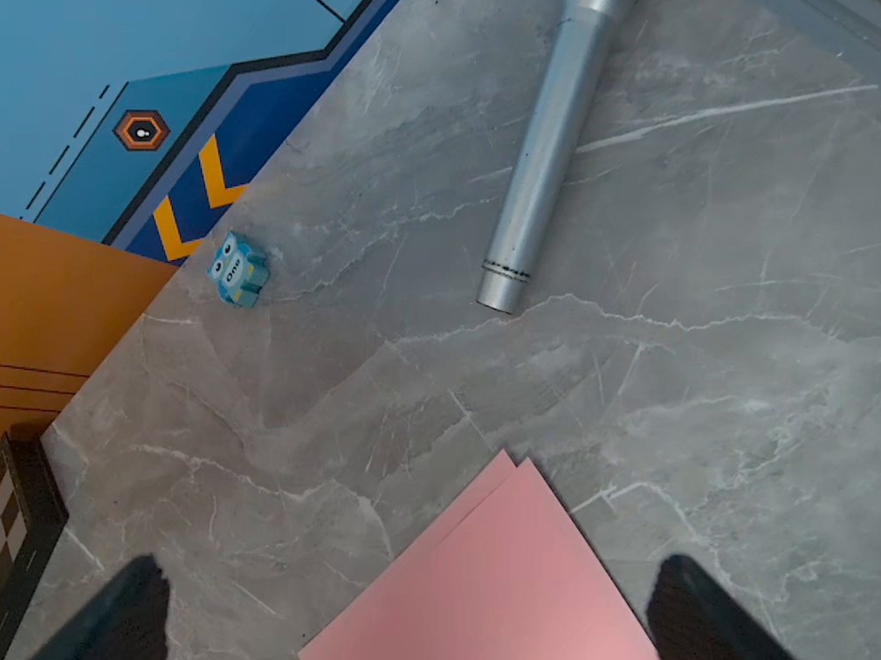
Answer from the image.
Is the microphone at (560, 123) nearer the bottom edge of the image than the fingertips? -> No.
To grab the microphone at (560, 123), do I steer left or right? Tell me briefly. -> Looks like right.
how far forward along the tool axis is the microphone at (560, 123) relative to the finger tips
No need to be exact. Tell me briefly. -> It's 0.30 m.
